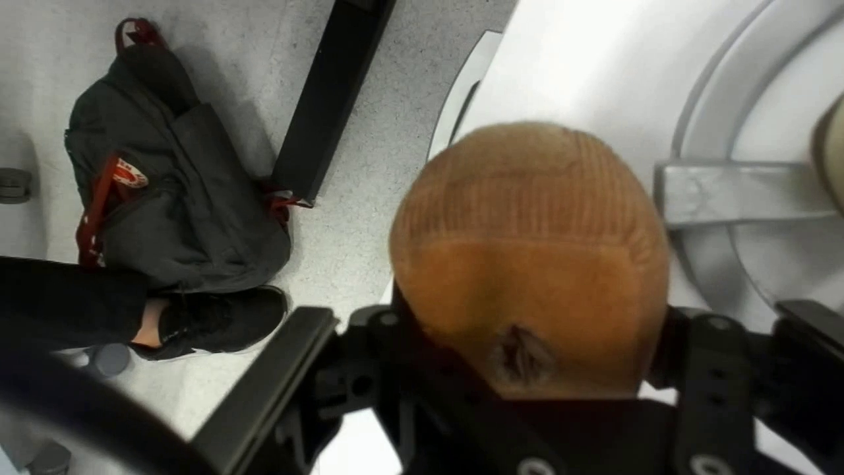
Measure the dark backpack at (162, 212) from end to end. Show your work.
Real span ≈ 32.6 cm
Edge pixels: (88, 89), (210, 292)
Span in pixels = √((210 - 88)² + (292 - 89)²) = 237 px
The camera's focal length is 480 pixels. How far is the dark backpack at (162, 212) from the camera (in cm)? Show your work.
Distance from the camera = focal length · real span / span in pixels = 480 · 32.6 / 237 = 66.0 cm
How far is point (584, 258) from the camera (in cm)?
10.3
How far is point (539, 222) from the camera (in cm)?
10.3
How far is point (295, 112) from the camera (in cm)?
66.1
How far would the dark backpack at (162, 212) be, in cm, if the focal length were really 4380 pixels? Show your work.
Distance from the camera = focal length · real span / span in pixels = 4380 · 32.6 / 237 = 602.5 cm
